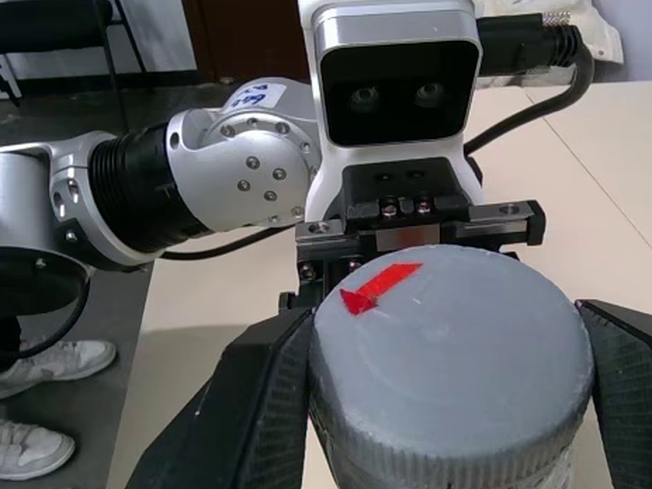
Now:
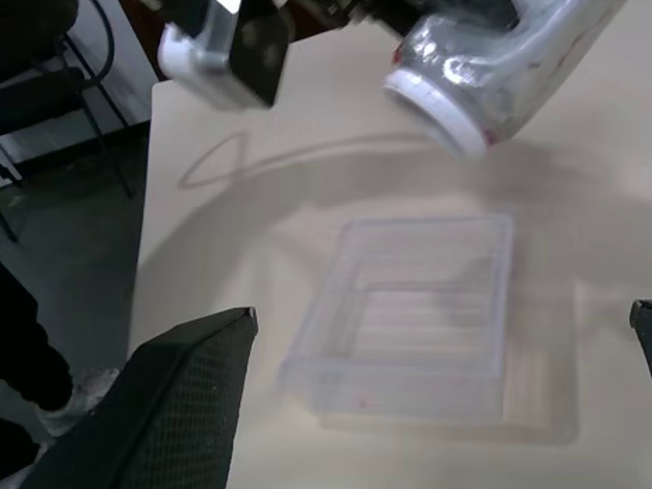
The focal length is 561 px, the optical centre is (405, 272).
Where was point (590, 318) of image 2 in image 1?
out of view
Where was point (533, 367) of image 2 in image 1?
out of view
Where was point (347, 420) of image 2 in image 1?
out of view
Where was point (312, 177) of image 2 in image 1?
hidden
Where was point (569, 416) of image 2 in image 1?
out of view
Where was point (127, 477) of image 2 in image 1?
on the gripper
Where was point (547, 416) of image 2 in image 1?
out of view
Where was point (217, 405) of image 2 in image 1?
on the gripper
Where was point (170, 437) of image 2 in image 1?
on the gripper
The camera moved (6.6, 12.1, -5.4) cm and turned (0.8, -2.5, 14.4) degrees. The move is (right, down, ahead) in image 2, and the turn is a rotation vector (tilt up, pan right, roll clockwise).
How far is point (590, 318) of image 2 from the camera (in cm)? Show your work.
Match in image 1: out of view, so can't triangulate
Depth by eye ≈ 30.2 cm
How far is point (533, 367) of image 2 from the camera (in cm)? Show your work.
Match in image 1: out of view, so can't triangulate
Depth by eye ≈ 28.6 cm
